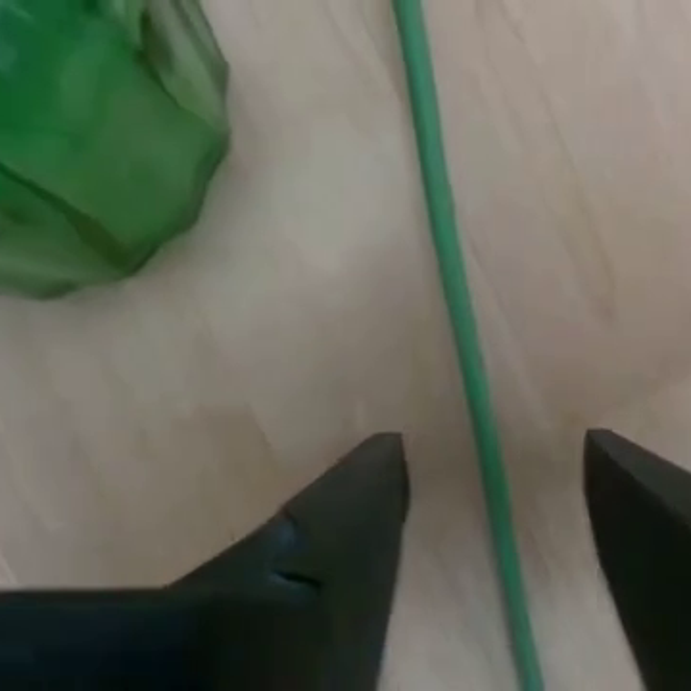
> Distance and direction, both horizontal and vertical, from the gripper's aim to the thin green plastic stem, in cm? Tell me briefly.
Just 1.2 centimeters left and 6.3 centimeters up.
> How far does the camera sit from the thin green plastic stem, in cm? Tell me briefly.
Close to 9.0 centimeters.
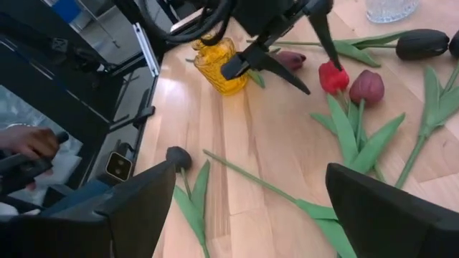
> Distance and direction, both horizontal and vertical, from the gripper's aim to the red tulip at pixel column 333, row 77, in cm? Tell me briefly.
Just 11.5 centimeters right and 1.6 centimeters up.
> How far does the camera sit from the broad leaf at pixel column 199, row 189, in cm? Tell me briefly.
Close to 30.6 centimeters.
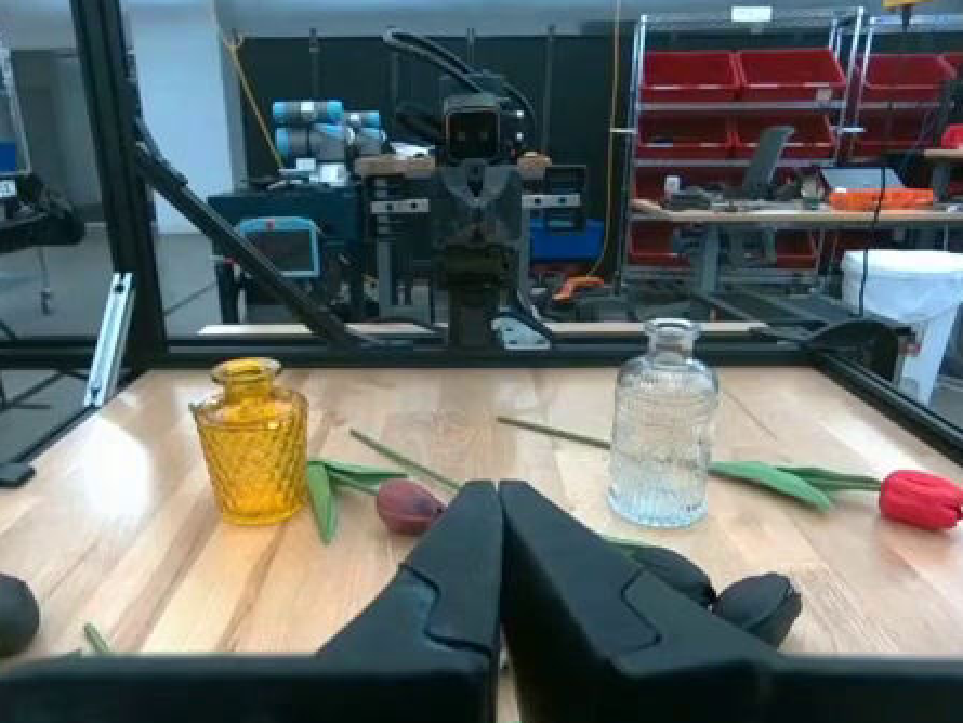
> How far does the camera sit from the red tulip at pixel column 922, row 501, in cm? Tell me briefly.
Close to 43.2 centimeters.
